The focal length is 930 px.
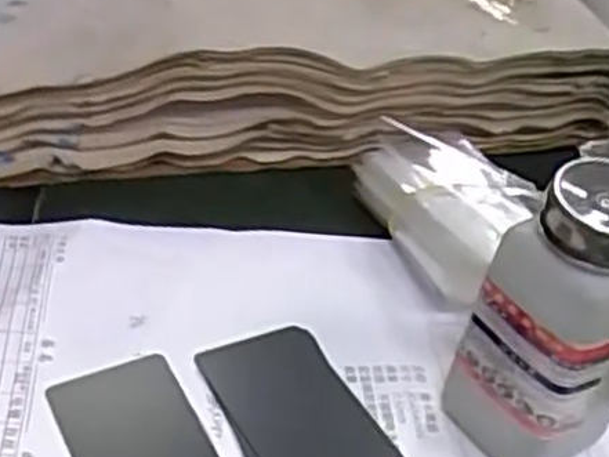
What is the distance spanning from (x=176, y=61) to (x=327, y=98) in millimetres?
92

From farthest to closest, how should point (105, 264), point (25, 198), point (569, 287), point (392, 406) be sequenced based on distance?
1. point (25, 198)
2. point (105, 264)
3. point (392, 406)
4. point (569, 287)

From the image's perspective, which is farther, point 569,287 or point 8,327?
point 8,327

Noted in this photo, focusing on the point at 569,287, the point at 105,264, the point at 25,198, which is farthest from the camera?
the point at 25,198

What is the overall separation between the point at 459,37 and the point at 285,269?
0.587 ft

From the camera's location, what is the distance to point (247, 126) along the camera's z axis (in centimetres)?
52.1

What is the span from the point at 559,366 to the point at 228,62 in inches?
9.36

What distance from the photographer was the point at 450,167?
0.494m

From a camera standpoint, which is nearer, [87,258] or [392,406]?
[392,406]

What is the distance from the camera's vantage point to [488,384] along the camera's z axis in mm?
381

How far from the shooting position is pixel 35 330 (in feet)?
1.362

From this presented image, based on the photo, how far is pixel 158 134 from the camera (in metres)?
0.505

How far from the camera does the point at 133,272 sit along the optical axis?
0.458 meters

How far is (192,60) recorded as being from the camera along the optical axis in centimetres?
48.0

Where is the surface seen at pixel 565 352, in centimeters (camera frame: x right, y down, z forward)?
(9.3, 4.4, 34.5)

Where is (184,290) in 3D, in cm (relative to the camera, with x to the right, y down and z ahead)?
(-5.8, 3.0, 45.2)

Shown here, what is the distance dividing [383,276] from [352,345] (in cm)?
5.8

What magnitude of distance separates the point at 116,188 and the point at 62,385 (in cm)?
14.5

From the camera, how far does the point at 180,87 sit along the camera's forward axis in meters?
0.490

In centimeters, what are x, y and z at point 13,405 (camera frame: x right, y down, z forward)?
(-12.2, 7.4, 38.8)

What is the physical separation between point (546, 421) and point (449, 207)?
0.133m

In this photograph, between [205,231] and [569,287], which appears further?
[205,231]

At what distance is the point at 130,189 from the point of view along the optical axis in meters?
0.517
